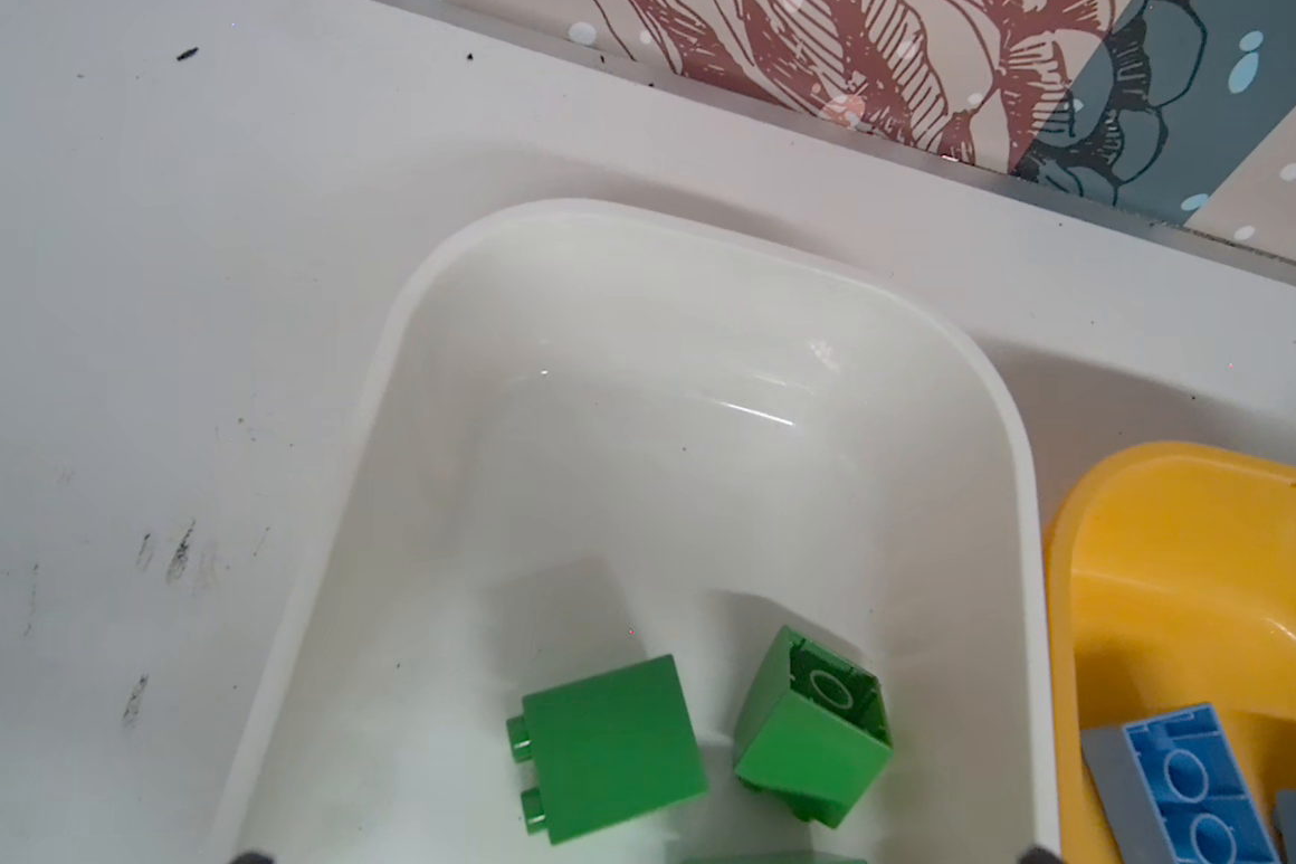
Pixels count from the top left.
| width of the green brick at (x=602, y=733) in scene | 4 cm |
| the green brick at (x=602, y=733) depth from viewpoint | 18 cm |
